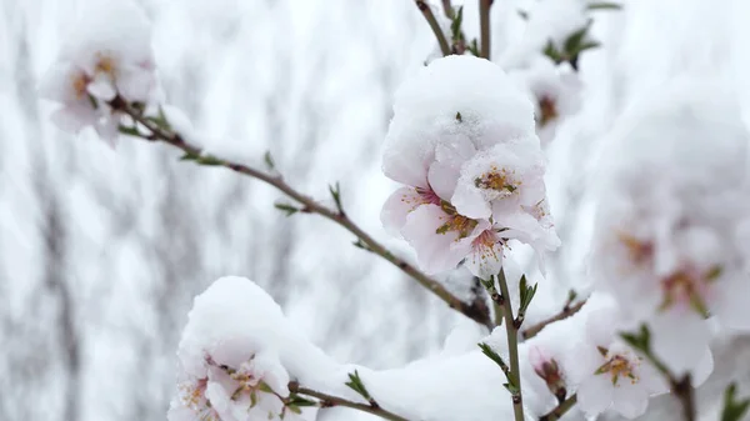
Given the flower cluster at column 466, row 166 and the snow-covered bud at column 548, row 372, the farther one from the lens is the snow-covered bud.
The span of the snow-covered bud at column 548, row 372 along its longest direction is 2 cm.
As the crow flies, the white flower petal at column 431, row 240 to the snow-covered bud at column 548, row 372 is 10 cm.
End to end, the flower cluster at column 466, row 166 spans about 6 cm.
